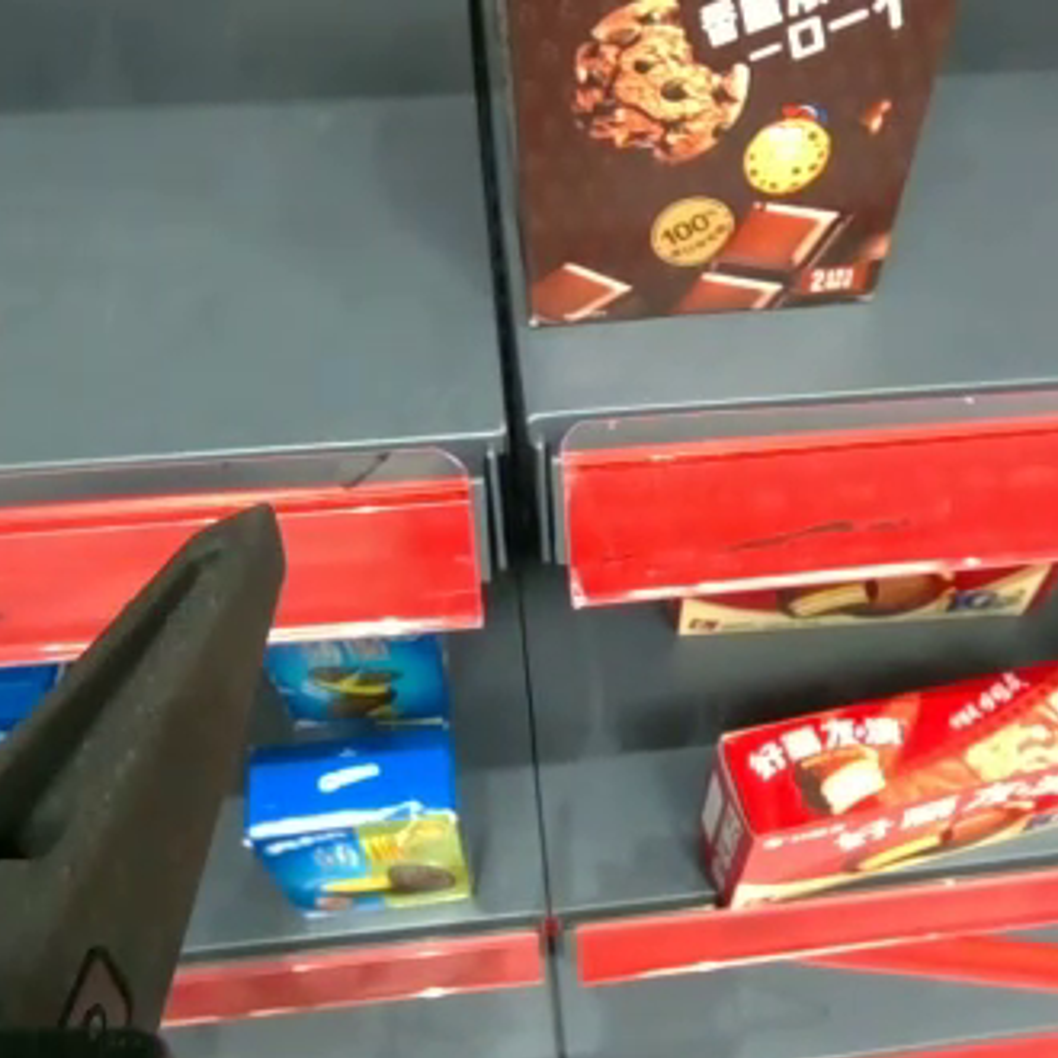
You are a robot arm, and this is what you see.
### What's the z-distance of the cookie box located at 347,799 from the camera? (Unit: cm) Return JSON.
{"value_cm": 51.5}

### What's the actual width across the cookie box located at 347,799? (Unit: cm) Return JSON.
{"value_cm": 10.0}

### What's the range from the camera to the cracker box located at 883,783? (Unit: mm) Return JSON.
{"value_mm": 551}

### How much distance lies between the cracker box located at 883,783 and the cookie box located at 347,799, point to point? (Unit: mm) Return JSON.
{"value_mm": 275}

